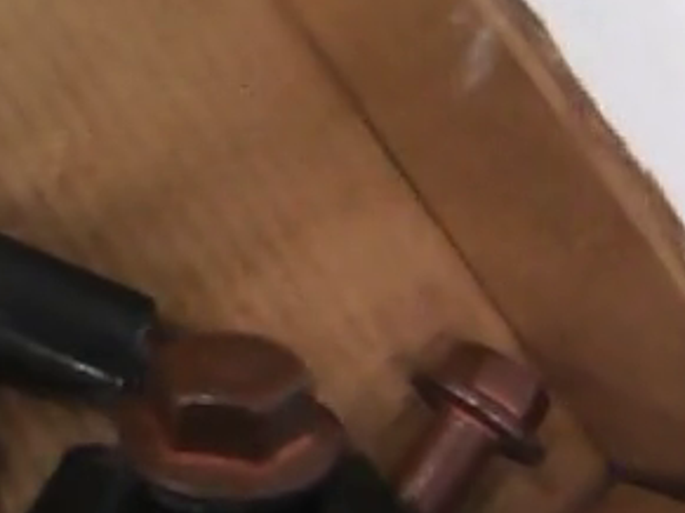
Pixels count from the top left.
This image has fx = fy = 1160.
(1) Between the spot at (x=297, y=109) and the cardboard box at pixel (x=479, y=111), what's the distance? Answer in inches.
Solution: 1.3
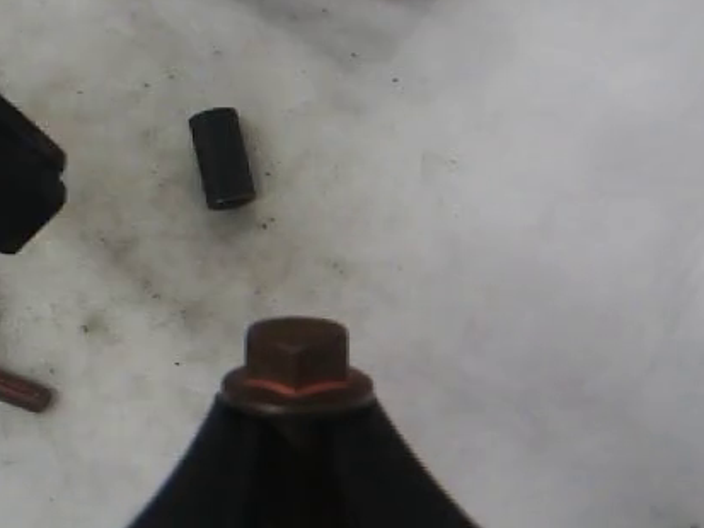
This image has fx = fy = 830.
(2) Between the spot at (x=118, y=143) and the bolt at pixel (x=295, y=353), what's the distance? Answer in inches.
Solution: 8.8
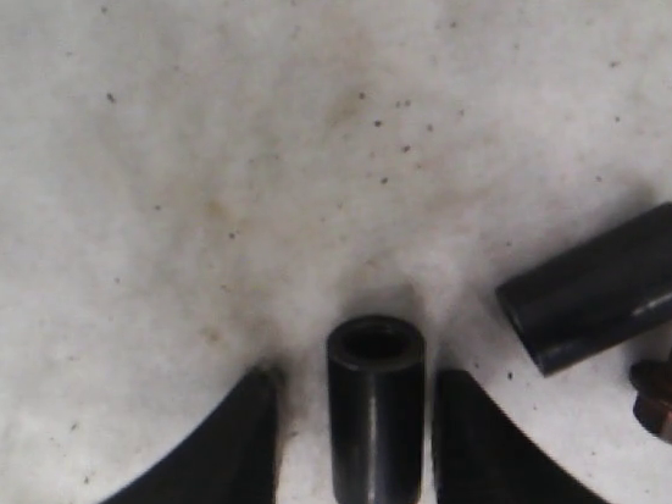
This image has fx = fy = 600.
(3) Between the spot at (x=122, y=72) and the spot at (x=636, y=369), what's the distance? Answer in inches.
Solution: 4.2
